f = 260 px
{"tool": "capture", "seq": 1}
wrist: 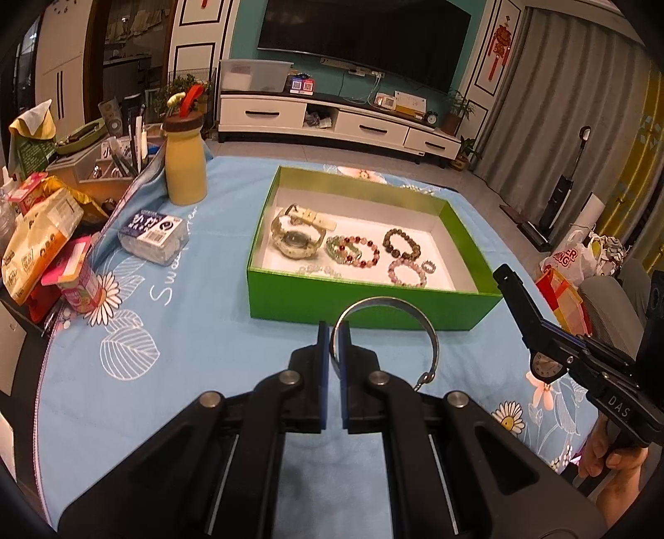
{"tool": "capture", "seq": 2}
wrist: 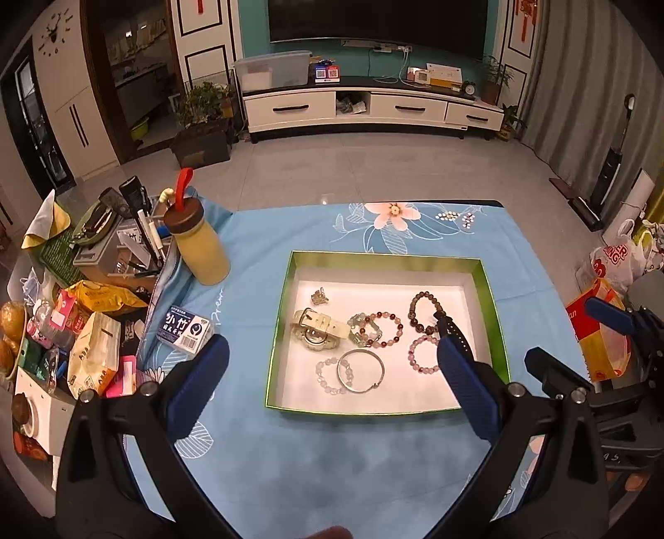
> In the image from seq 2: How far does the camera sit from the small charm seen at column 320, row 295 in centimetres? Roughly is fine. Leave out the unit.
36
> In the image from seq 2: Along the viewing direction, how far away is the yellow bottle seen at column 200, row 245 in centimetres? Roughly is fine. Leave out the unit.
34
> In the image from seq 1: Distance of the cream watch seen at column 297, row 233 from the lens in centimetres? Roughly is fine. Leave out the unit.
33
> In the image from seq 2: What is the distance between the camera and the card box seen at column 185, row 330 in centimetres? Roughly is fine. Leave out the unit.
31
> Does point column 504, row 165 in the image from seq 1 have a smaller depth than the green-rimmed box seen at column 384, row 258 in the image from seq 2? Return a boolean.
False
